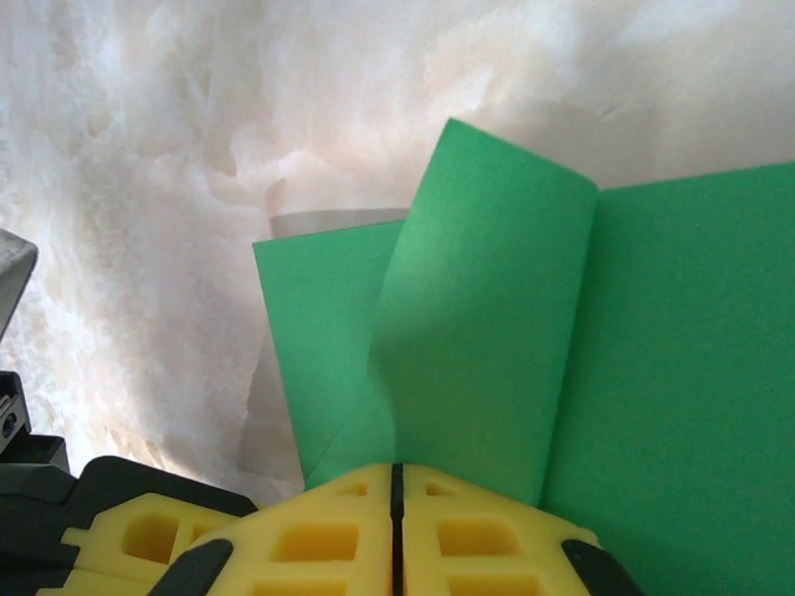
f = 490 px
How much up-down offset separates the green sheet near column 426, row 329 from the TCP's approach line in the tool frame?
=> 3.3 centimeters up
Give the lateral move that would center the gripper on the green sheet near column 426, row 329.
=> 0.4 centimeters right
